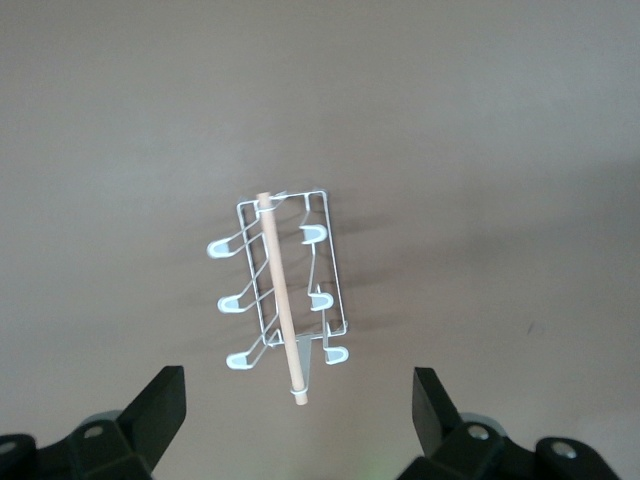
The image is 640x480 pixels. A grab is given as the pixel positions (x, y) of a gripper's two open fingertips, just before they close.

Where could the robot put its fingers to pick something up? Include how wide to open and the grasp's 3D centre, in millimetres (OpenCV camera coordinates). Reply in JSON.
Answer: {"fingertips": [[312, 212], [317, 247]], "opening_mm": 42, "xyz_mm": [-10, -17, 462]}

